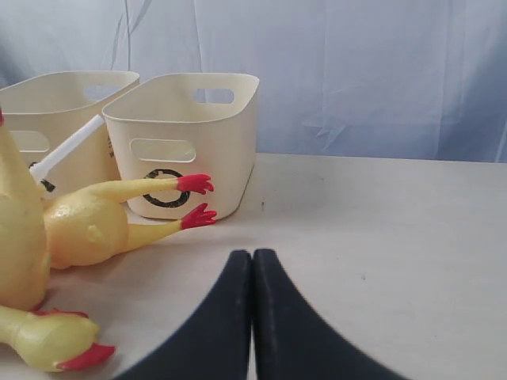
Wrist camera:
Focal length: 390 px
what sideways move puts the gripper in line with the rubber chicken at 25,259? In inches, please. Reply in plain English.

The side offset from the fingertips to the rubber chicken at 25,259 works out to 7.7 in left.

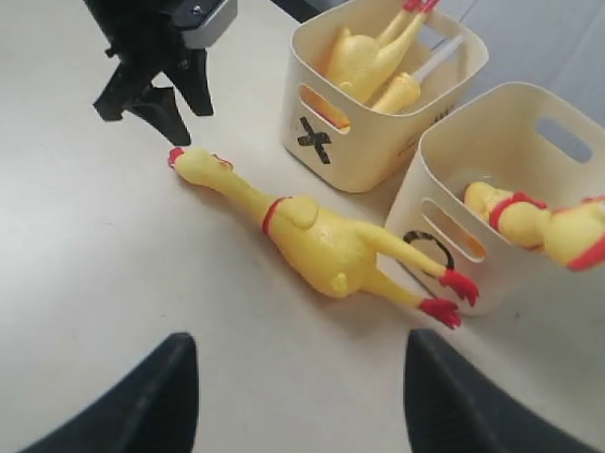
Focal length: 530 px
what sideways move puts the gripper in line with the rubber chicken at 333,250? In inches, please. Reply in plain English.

The side offset from the fingertips to the rubber chicken at 333,250 works out to 1.4 in right.

